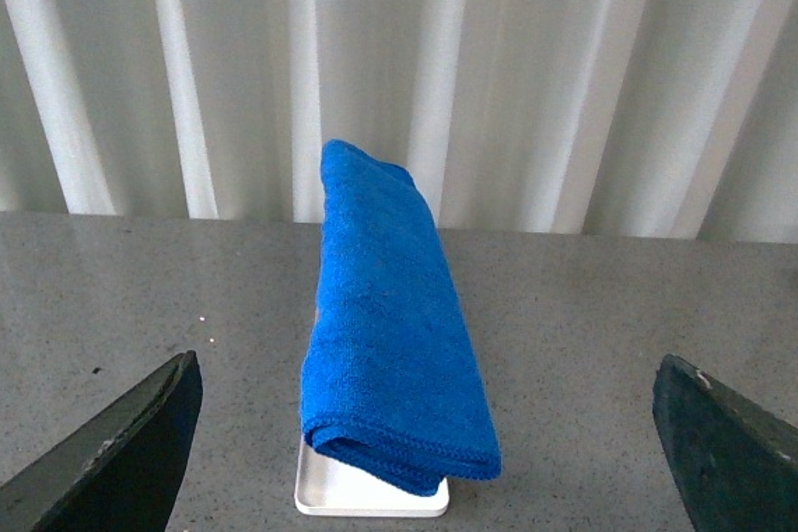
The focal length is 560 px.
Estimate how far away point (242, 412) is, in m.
0.448
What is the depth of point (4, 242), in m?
0.660
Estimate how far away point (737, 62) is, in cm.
60.2
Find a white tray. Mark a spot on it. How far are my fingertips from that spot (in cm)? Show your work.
Where the fingertips would meet: at (419, 376), depth: about 10.2 cm
White tray: at (332, 487), depth: about 38.9 cm
Forward = object depth - fingertip depth = 38.9 - 10.2 = 28.7 cm
Right of the fingertips: about -3.5 cm
Down from the fingertips: about 13.9 cm
Distance = sqrt(forward^2 + right^2 + down^2) = sqrt(28.7^2 + (-3.5)^2 + 13.9^2) = 32.1 cm
